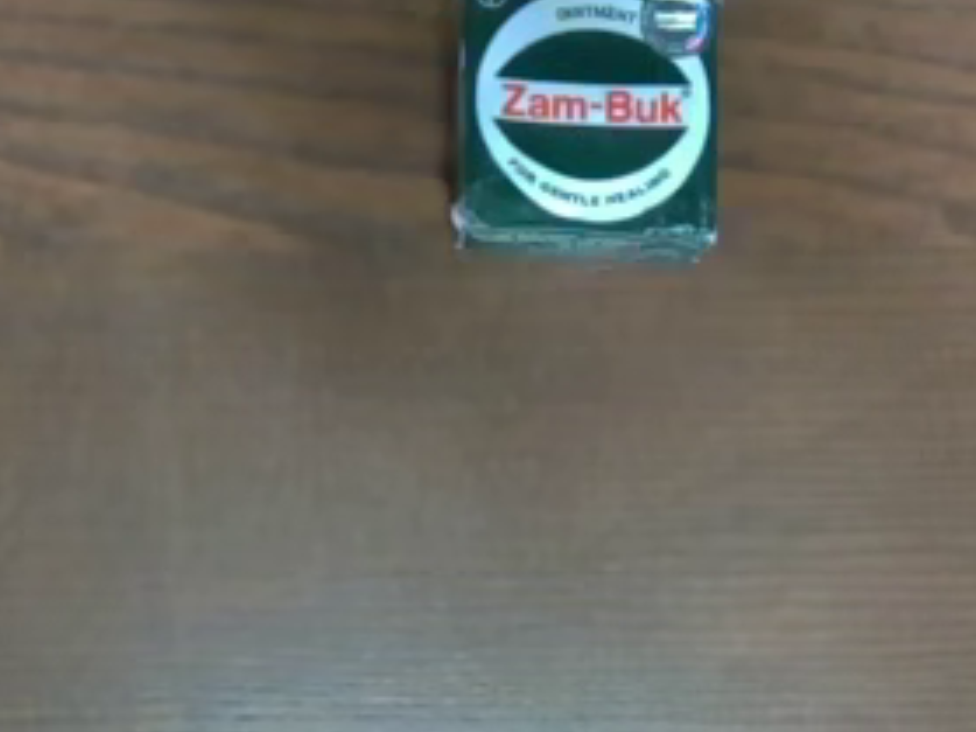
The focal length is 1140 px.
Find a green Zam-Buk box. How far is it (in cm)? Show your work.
Location: (589, 50)
Endpoints: (461, 112), (716, 116)
Apparent span = √((716 − 461)² + (116 − 112)²) = 255 px
True span ≈ 6.1 cm
Distance = focal length × true span / apparent span = 1140 × 6.1 / 255 = 27.3 cm
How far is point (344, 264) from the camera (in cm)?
28.8
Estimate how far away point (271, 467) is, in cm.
28.7
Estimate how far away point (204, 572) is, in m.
0.285
